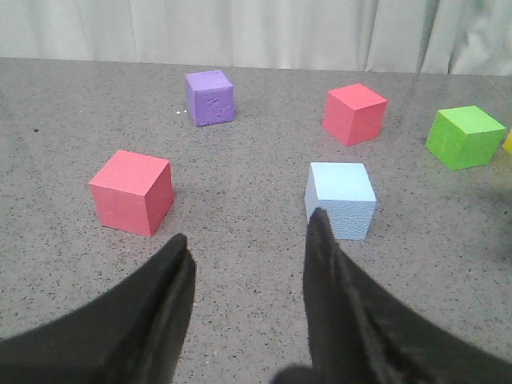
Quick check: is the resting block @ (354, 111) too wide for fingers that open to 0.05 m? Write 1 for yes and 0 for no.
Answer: 1
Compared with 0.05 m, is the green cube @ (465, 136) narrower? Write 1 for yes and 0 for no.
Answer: 0
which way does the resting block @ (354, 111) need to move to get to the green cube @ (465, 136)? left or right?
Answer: right
